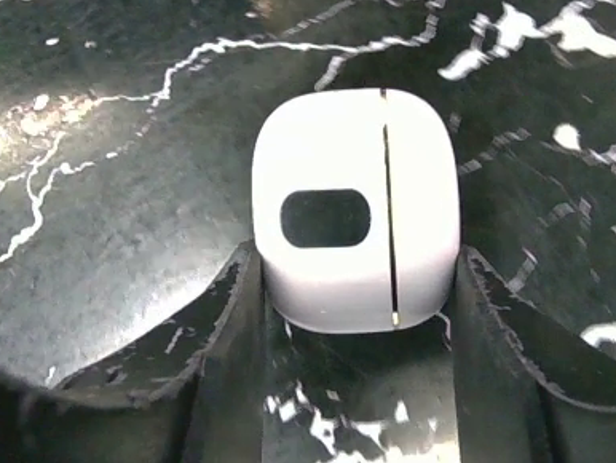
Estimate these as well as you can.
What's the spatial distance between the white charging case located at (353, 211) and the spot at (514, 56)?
I'd say 6.3 centimetres.
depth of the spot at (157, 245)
About 16.3 centimetres from the camera.
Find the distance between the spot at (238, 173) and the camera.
Around 16.0 centimetres.
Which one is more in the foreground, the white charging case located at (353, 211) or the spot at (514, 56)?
It looks like the white charging case located at (353, 211) is nearer.
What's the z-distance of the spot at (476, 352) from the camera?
I'd estimate 11.4 centimetres.
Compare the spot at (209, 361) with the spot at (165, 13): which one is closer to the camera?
The spot at (209, 361) is closest.
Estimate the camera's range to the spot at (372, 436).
16.7 centimetres from the camera.
